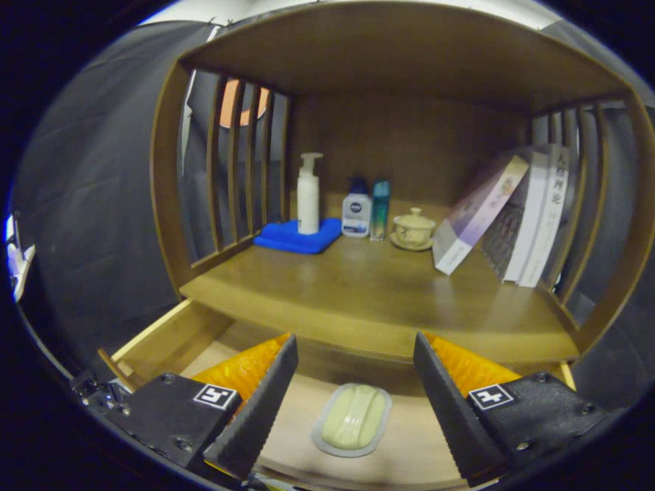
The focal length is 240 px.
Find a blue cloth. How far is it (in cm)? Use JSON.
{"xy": [280, 238], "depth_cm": 42.3}
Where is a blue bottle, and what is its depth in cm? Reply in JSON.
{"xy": [381, 188], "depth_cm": 44.5}
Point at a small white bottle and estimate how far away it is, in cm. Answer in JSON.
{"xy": [355, 206], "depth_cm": 47.7}
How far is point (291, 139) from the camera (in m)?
0.476
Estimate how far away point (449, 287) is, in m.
0.323
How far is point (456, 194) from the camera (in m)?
0.452
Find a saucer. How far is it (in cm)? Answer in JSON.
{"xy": [424, 246], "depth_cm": 44.2}
